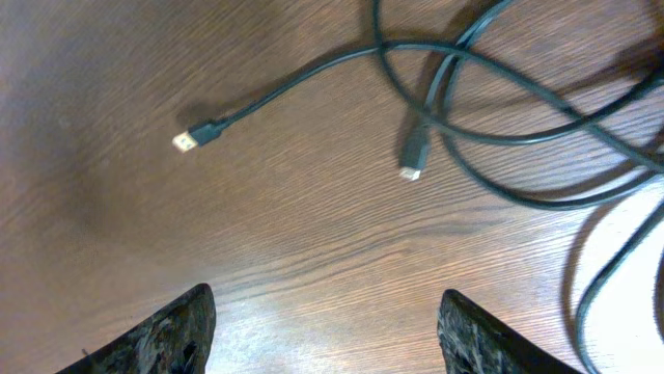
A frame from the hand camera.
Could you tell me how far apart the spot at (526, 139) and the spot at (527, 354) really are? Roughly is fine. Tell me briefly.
Somewhere around 17 cm.
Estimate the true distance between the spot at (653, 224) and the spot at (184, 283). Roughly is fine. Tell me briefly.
About 36 cm apart.
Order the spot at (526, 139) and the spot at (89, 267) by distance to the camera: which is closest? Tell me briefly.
Looks like the spot at (526, 139).
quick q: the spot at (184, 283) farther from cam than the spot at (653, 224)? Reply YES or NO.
YES
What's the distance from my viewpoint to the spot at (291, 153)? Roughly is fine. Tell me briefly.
25 cm from the camera.
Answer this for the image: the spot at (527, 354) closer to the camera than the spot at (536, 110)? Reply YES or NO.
YES
